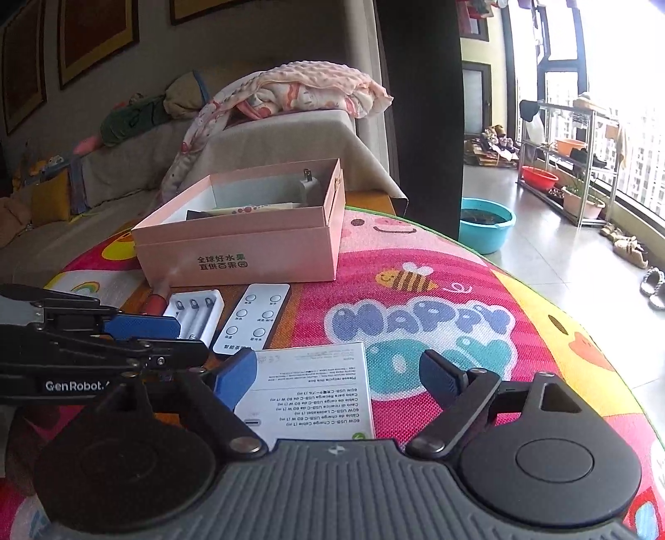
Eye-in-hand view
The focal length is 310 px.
Need depth of the carton @ (316, 395) from the camera. [millimeters] Just the number.
139
Compute the depth difference, the colourful play mat @ (457, 316) minus the spot at (548, 394). [millimeters] Just the number.
140
